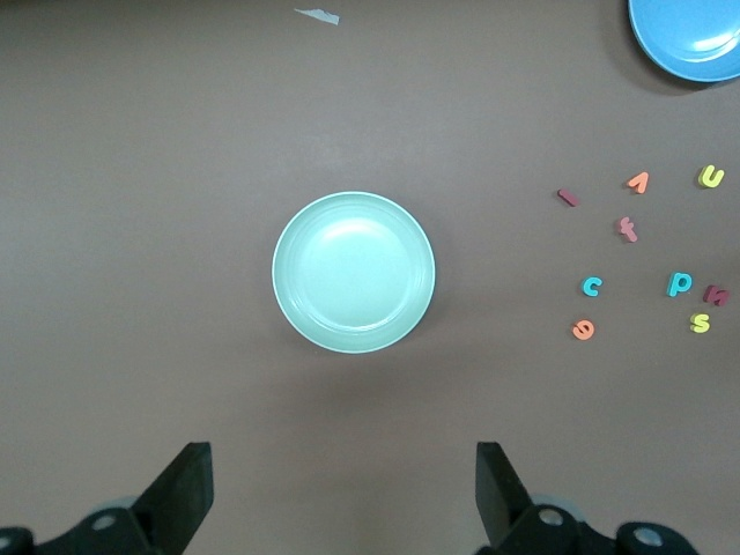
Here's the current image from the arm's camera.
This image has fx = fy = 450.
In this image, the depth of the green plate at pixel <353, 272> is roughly 55.9 cm.
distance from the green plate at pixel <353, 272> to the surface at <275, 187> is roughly 14.2 cm
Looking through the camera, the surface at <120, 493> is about 60.4 cm away.
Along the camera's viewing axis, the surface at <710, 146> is 54.9 cm out.
